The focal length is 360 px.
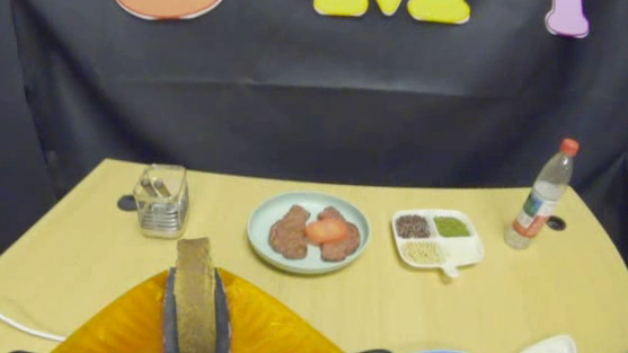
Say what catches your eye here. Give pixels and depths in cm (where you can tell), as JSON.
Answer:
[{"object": "amber-orange plate", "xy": [264, 331]}, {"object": "light wooden tabletop", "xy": [73, 263], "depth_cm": 45.9}, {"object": "metallic toaster", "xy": [161, 200], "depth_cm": 52.3}, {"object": "plastic bottle", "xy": [541, 195]}, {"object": "white divided tray", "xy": [438, 238], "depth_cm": 61.3}, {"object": "pale green plate", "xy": [307, 232], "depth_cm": 59.3}]

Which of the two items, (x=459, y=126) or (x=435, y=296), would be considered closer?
(x=435, y=296)

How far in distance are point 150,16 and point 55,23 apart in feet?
0.78

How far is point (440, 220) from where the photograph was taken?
2.154 feet

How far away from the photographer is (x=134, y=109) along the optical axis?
0.76 meters

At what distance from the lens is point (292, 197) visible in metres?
0.67

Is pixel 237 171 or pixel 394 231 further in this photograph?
pixel 237 171

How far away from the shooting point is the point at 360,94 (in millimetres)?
779

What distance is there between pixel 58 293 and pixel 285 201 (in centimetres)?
42.2

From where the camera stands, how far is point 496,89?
0.79 m

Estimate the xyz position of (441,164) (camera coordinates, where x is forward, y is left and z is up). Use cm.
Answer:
(88.9, -32.8, 2.2)

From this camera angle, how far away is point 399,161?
87.8 centimetres

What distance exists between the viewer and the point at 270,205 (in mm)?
642

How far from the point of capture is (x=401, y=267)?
0.57 meters

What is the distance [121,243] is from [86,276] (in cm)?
9.8

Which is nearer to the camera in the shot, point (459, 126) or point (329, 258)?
point (329, 258)

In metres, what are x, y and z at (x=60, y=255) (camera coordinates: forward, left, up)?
(0.463, 0.382, -0.166)

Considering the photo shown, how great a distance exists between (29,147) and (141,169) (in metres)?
0.37
